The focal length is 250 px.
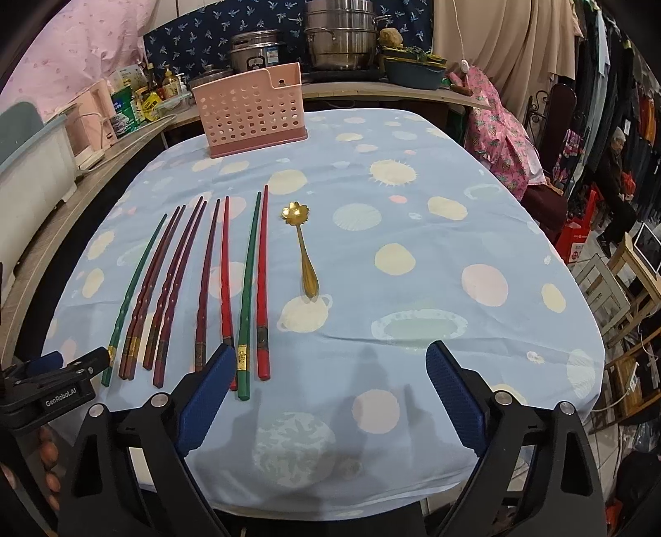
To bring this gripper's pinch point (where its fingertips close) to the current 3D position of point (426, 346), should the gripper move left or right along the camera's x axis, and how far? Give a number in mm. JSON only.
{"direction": "right", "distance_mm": 65}

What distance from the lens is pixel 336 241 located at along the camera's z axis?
237 millimetres

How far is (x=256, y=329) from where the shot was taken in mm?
184

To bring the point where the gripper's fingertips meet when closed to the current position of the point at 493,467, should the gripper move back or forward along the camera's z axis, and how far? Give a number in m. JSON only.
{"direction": "back", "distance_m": 0.089}

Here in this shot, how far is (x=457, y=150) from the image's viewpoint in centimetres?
36.6

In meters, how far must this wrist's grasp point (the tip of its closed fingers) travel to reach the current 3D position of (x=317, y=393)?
0.04

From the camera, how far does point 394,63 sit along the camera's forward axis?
63.1cm

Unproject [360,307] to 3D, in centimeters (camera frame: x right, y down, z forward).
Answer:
(2.1, 2.3, 19.1)

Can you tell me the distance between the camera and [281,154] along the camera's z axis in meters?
0.37

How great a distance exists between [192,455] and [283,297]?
0.14 meters

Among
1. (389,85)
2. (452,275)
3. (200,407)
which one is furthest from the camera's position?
(389,85)

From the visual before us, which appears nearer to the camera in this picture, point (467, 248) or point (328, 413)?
point (328, 413)

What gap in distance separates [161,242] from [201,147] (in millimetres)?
321

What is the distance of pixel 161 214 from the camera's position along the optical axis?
0.30 meters

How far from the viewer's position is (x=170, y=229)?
272mm

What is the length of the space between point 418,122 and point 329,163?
29.9 cm

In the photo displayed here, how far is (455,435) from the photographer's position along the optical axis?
0.12m

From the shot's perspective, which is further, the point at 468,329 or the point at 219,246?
the point at 219,246

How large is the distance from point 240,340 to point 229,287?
2.29 inches

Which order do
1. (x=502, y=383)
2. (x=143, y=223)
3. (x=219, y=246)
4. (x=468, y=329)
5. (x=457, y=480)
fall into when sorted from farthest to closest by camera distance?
(x=143, y=223)
(x=219, y=246)
(x=468, y=329)
(x=502, y=383)
(x=457, y=480)

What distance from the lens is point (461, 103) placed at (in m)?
0.63

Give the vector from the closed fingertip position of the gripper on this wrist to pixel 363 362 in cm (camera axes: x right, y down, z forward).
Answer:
(2.0, 2.0, 3.5)

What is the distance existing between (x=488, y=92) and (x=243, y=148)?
3.370ft

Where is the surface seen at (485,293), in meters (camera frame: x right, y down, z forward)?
(0.130, 0.014, 0.190)

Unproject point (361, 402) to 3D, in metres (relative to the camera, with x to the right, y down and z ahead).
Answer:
(0.018, 0.079, 0.146)

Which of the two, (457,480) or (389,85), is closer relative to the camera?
(457,480)

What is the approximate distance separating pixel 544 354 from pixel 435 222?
0.17 m
